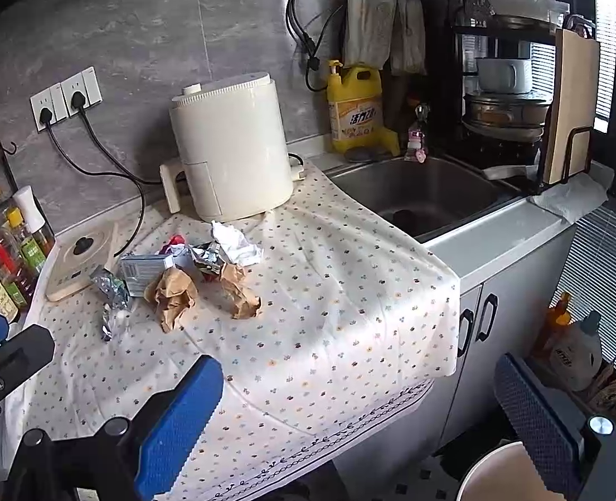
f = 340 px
The spot at pixel 290,385 to the white tissue at pixel 234,245, how far?
Answer:
about 9.6 inches
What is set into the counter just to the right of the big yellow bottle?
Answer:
It's a metal sink.
From the camera's point of view, which is nearer: the spot at pixel 290,385 or the white tissue at pixel 234,245?
Answer:
the spot at pixel 290,385
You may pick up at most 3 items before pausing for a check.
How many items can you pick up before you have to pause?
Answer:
At most 3 items.
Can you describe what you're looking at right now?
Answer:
I see a kitchen counter with a patterned cloth, a white appliance, some crumpled litter, a row of bottles and a sink, with blue-padded gripper fingers in the foreground.
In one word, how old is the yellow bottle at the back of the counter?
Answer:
Unknown
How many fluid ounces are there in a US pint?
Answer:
There are 16 fluid ounces in a US pint.
